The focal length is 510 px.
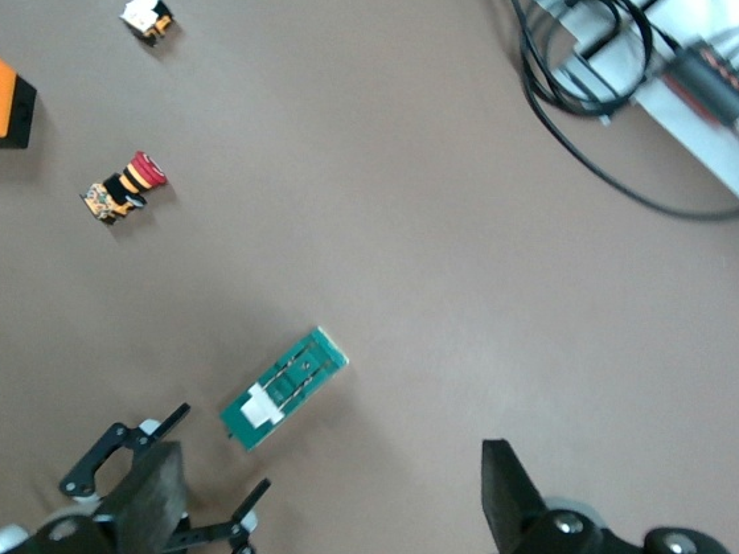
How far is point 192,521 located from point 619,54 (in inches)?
24.89

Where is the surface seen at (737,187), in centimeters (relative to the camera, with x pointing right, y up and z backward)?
(37.1, 9.1, -51.4)

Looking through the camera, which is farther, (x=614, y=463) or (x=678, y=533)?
(x=614, y=463)

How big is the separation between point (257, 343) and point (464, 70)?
1.165 ft

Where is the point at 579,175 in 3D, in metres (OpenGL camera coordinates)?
(0.214, 0.104, -0.520)

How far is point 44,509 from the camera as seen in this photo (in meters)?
0.475

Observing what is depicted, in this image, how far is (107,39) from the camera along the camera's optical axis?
0.554m

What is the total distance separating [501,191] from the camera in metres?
0.518

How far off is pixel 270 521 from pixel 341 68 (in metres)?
0.459

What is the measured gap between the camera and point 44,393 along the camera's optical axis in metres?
0.492

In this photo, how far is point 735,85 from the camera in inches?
18.86

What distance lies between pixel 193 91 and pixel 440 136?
268 mm

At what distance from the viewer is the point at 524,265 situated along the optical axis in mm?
505

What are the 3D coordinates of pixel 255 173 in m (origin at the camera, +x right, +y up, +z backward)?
(-0.117, 0.106, -0.524)

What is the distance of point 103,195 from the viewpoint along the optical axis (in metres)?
0.503

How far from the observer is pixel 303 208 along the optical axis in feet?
1.698

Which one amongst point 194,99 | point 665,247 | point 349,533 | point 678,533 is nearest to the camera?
point 678,533

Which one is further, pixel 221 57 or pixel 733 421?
pixel 221 57

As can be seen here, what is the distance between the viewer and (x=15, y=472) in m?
0.481

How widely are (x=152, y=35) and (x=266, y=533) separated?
521 mm

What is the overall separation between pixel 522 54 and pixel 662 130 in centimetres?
16.5

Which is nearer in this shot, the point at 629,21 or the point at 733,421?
the point at 733,421

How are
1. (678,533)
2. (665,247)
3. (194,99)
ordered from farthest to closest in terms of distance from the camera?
(194,99), (665,247), (678,533)
